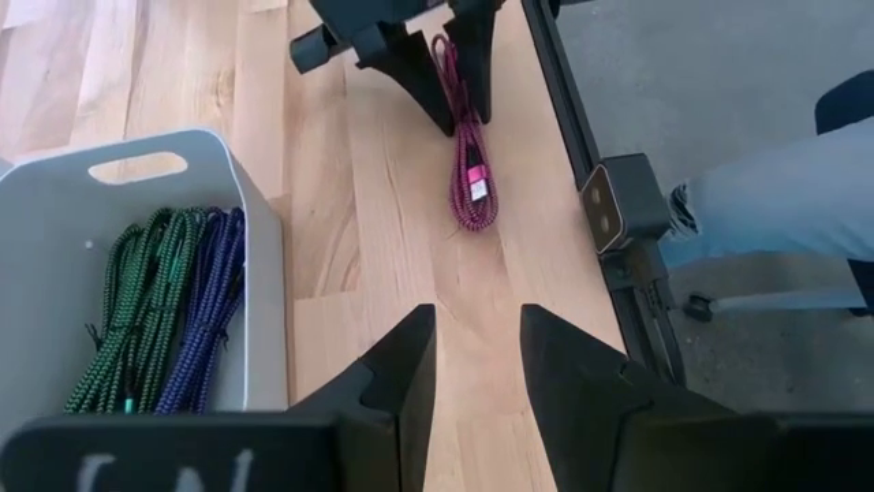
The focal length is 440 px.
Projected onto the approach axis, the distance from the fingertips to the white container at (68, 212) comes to 17.0 cm.
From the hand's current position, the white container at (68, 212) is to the left.
